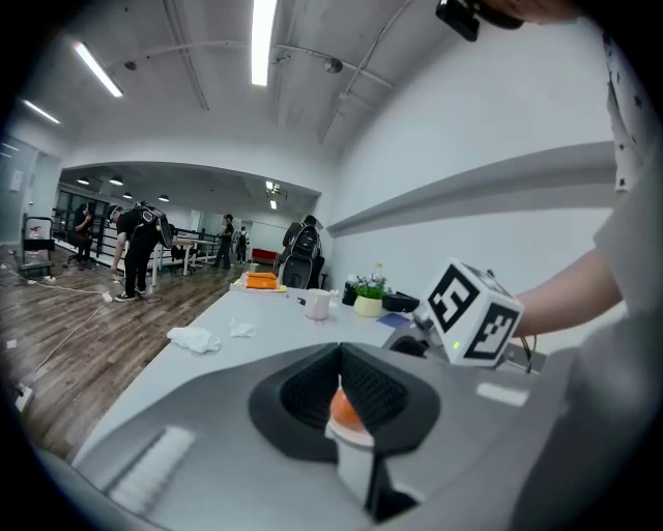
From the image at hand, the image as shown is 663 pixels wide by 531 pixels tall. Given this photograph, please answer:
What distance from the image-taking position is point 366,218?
5.449 feet

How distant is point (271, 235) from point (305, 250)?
11.171 feet

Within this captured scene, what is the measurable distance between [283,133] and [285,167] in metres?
0.714

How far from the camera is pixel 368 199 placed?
1.386 m

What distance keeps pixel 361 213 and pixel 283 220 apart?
391.6cm

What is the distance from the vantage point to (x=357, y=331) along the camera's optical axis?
474 mm

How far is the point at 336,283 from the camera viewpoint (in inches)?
83.70

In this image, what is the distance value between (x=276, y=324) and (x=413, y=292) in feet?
2.806

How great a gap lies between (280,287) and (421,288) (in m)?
0.827

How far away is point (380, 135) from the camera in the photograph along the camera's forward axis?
4.325ft

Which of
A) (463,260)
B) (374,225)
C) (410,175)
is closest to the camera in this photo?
(463,260)

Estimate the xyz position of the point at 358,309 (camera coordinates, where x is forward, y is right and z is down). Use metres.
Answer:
(0.650, 0.112, 0.189)

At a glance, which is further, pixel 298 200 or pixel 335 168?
pixel 298 200

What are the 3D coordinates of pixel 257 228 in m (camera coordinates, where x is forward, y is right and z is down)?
(4.579, -2.374, -1.158)

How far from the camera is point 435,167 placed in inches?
27.45

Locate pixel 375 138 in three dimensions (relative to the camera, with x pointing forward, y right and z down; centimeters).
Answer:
(141.7, 47.1, -140.4)

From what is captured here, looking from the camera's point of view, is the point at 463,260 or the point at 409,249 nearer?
the point at 463,260

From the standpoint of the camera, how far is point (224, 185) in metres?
4.064

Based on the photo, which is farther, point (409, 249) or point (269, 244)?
point (269, 244)

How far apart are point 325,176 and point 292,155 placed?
714 millimetres

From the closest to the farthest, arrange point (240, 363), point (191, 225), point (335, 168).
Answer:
1. point (240, 363)
2. point (335, 168)
3. point (191, 225)

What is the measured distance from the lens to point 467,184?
60.0 cm

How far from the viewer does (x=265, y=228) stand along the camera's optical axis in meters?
4.636
